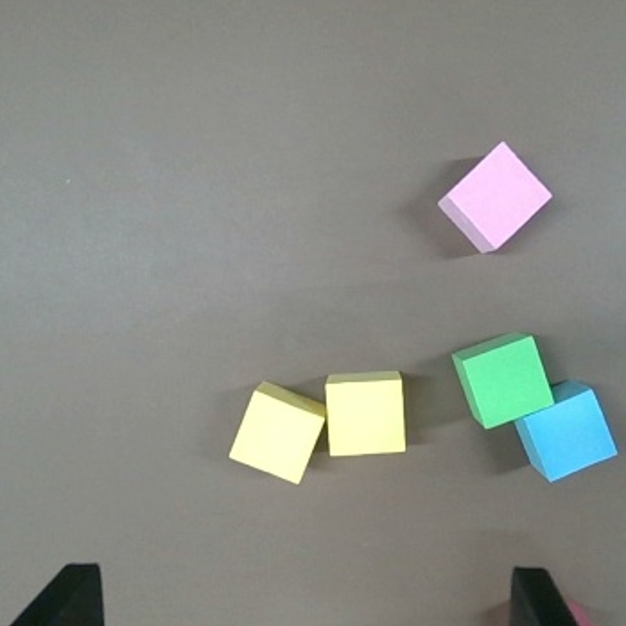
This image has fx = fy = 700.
Question: If the green block located at x=506, y=386 is towed to the left on screen, is it being pulled toward the yellow block located at x=363, y=400?
[a] no [b] yes
Answer: b

Question: Is it accurate to tell a viewer of this photo that the yellow block located at x=363, y=400 sits on the right side of the green block located at x=506, y=386?
[a] no [b] yes
Answer: a

Question: Swiping the light blue block located at x=565, y=436 toward the gripper: right or left, from the camera's view?
[a] right [b] left
Answer: b

